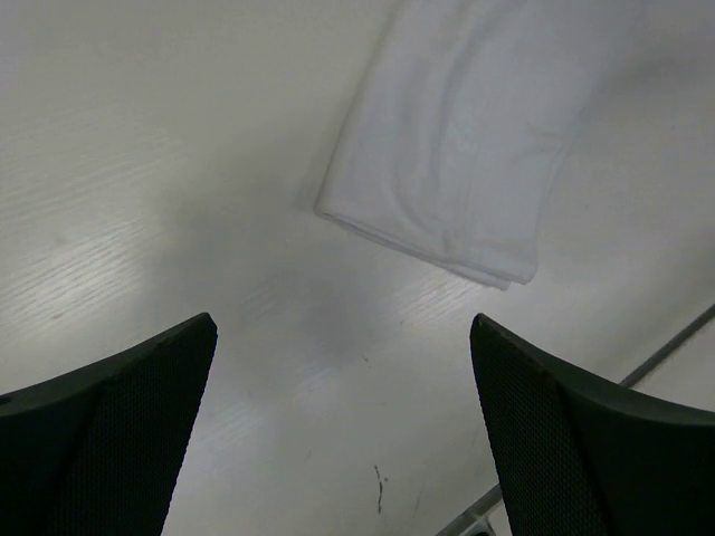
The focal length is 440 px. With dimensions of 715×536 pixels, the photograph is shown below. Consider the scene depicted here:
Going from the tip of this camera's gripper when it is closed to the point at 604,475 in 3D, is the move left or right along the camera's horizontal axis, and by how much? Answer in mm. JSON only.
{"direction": "right", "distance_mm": 44}

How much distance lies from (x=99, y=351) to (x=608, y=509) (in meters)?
0.275

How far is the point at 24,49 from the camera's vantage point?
9.40 inches

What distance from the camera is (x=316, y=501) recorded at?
1.049 feet

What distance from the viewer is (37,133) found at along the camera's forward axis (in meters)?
0.244

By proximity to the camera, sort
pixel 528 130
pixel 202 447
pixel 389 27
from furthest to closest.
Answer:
1. pixel 528 130
2. pixel 389 27
3. pixel 202 447

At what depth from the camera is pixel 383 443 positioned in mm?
336

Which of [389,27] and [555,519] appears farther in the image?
[389,27]

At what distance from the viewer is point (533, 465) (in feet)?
0.308

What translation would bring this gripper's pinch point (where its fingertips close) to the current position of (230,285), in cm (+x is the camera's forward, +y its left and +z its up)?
(13.8, 7.7, 0.8)

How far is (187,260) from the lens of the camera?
0.276 metres

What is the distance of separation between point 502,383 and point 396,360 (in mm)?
223

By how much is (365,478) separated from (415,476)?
43 mm

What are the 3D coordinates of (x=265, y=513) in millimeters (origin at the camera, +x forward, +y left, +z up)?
(306, 65, -169)

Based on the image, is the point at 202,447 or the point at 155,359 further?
the point at 202,447

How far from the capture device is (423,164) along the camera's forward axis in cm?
32.5

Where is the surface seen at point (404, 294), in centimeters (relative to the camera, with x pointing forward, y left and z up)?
(33.2, -3.6, -1.7)

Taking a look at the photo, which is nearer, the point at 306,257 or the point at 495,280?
the point at 306,257

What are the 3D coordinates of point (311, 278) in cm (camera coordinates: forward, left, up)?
(30.6, 3.2, -0.4)

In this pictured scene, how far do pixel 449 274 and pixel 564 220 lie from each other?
4.91 inches

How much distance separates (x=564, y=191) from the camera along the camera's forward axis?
37.9 cm

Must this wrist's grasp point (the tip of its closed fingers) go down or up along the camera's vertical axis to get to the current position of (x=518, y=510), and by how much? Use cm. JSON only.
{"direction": "down", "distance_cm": 3.9}

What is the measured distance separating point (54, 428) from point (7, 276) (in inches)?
9.00

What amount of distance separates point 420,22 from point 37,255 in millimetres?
295

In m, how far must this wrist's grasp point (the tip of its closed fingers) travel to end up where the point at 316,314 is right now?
0.162

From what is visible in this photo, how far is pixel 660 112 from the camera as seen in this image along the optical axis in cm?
41.5

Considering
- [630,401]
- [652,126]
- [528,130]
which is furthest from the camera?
[652,126]
